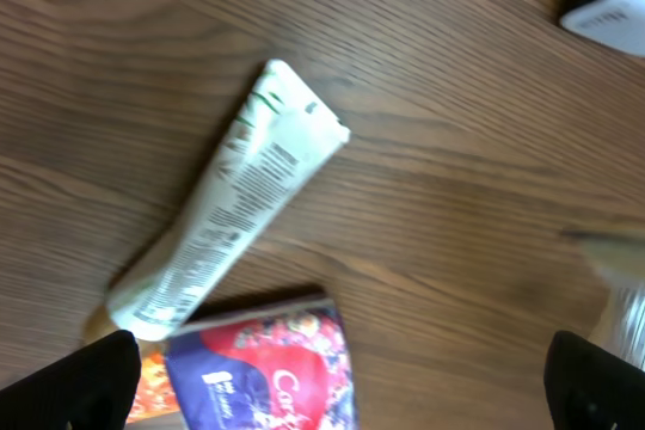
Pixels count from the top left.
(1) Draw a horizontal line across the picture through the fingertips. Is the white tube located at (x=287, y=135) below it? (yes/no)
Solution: no
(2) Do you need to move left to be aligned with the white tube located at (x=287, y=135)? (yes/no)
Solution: yes
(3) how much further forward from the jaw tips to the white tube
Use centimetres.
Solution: 16.0 cm
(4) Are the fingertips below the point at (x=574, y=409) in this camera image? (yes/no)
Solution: no
